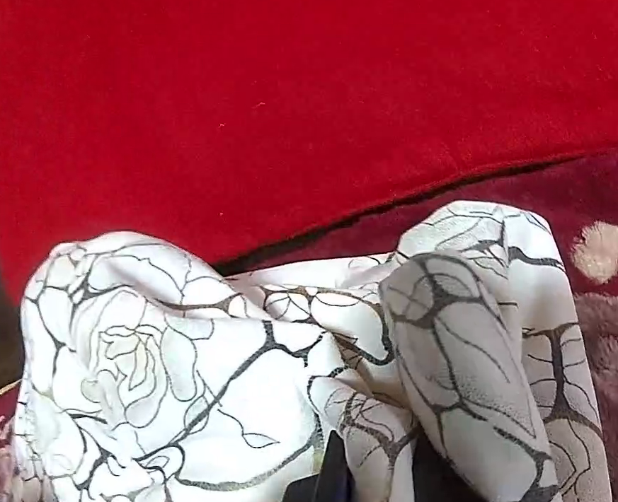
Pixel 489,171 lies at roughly 8.8 in from the camera.
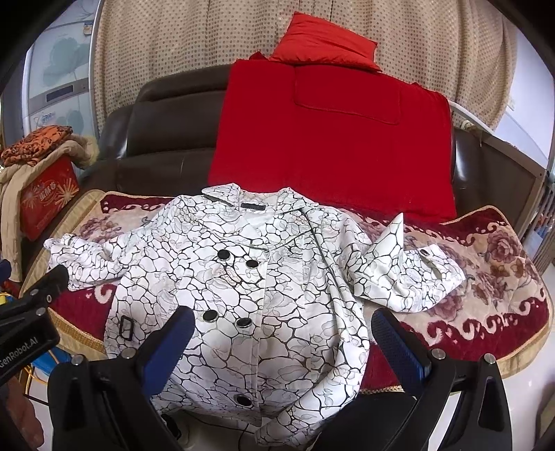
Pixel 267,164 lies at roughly 23.9 in from the camera.
